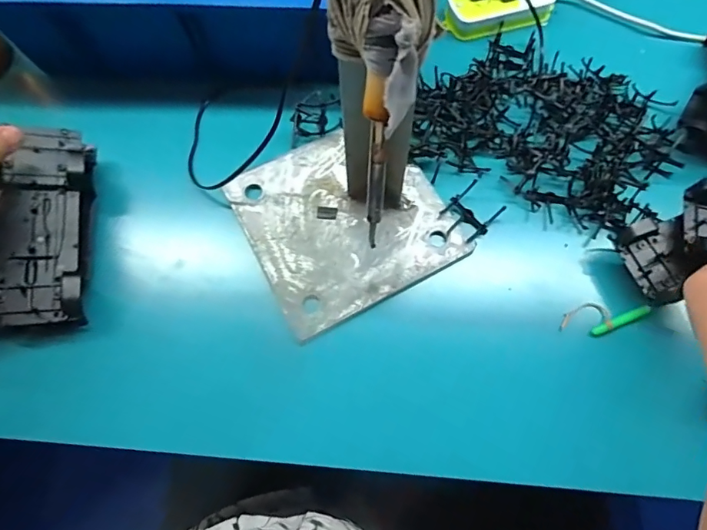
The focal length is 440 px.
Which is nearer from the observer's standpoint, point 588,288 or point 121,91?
point 588,288

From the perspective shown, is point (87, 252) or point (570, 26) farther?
point (570, 26)

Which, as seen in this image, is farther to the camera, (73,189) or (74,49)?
(74,49)

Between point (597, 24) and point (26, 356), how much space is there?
2.457 feet

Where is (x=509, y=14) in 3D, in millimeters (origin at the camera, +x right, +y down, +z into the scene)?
(195, -310, 528)

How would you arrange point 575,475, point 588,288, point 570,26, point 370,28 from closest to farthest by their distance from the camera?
point 370,28, point 575,475, point 588,288, point 570,26

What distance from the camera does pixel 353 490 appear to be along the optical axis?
21.22 inches

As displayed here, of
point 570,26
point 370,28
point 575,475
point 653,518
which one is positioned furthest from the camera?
point 570,26

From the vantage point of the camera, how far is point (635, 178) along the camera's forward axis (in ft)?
1.529

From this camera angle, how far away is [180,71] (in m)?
0.521

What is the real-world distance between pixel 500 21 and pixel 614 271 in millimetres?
338

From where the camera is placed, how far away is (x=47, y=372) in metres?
0.445

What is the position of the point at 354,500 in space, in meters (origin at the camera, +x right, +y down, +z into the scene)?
(0.003, 0.286, 0.533)

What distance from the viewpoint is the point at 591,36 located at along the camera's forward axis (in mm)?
541

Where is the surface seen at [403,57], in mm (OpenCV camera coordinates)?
(30, -119, 251)

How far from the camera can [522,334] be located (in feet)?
1.399

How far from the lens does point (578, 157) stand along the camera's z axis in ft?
1.530

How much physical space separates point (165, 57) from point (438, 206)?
0.343 meters

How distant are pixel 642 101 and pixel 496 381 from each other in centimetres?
36.8

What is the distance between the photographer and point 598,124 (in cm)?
46.8

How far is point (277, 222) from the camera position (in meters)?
0.461

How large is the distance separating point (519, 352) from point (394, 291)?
0.137 meters

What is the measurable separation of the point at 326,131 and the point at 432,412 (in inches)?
12.63
